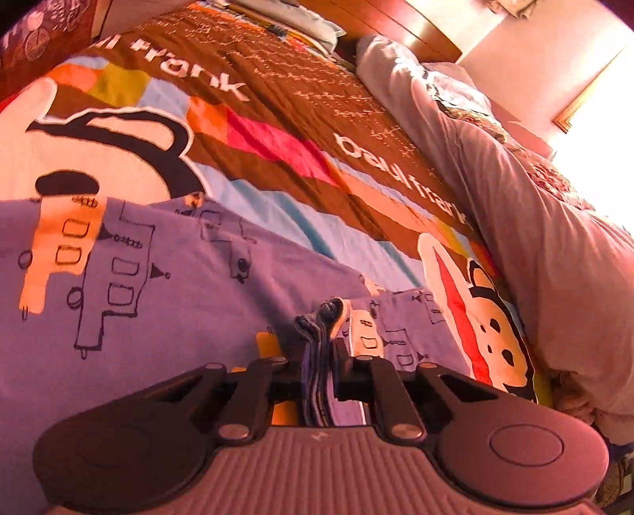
<question>Tell me if point x=562, y=372 is nearer to the camera than 1000 mm. Return JSON.</question>
<answer>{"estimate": true}</answer>
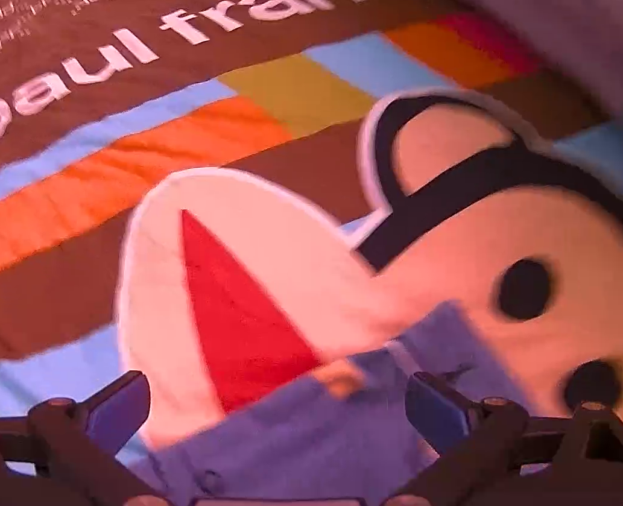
<question>Tell me if point x=117, y=275 is nearer to the camera than 160 mm. Return JSON.</question>
<answer>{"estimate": false}</answer>
